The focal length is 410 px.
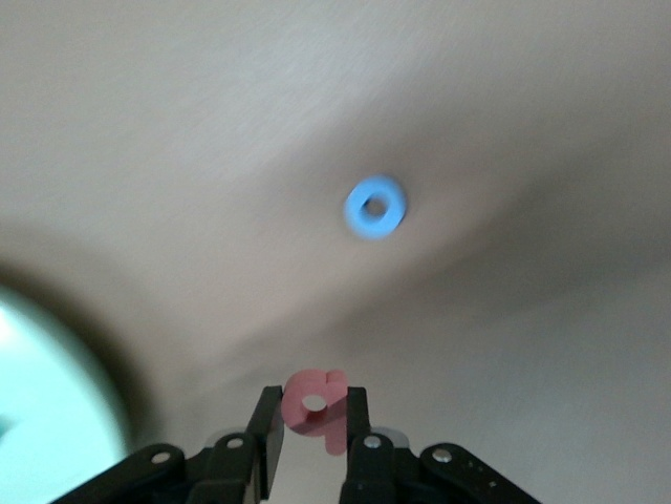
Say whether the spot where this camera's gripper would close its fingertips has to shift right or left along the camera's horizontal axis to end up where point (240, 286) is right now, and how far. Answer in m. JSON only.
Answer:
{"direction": "left", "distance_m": 0.038}

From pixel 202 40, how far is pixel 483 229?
144 mm

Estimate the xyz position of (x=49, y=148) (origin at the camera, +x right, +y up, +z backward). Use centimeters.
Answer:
(-13.3, 5.0, -18.6)

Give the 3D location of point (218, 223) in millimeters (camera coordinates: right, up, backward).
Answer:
(-57, 16, -191)

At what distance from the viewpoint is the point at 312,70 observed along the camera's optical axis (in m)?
0.166

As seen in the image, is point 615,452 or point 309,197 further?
point 615,452

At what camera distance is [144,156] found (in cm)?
18.3

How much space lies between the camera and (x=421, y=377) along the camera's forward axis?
210 mm

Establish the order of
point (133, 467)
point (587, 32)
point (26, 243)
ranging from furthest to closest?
point (26, 243) > point (587, 32) > point (133, 467)

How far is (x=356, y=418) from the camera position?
0.442ft

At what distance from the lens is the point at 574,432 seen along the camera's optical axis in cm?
21.4

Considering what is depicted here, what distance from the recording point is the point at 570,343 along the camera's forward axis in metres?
0.197

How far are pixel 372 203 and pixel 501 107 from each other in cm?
6.5

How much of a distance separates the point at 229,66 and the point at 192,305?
0.114 m

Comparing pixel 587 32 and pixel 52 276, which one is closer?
pixel 587 32

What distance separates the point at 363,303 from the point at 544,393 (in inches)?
4.14

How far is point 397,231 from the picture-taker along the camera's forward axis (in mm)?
185

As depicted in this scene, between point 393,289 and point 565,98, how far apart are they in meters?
0.107

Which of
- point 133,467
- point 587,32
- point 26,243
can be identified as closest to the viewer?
point 133,467

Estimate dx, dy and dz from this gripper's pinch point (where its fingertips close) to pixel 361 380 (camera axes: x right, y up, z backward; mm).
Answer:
(22, -3, -50)

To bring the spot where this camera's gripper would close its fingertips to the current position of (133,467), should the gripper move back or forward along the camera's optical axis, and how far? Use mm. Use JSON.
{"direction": "back", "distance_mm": 60}

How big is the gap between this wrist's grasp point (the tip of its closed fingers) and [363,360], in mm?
52

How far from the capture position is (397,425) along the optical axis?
0.222 meters

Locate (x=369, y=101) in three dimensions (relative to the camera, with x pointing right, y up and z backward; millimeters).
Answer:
(13, 64, -168)

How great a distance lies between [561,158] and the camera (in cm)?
16.8

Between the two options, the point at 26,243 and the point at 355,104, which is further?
the point at 26,243

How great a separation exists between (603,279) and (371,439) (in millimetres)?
137
